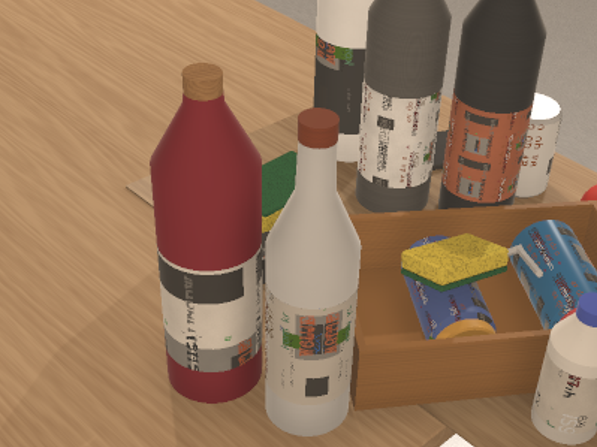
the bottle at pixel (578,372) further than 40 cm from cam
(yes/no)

yes

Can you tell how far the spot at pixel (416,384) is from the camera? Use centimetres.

approximately 85.8 cm

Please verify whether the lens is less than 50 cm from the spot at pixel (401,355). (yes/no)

no

